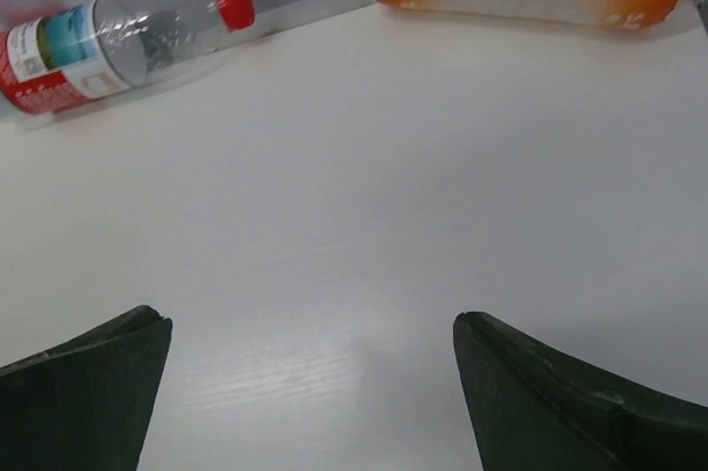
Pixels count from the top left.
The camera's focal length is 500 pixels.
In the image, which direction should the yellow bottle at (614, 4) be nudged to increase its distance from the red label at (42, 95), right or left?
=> right
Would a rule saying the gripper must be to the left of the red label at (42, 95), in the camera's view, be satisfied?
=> no
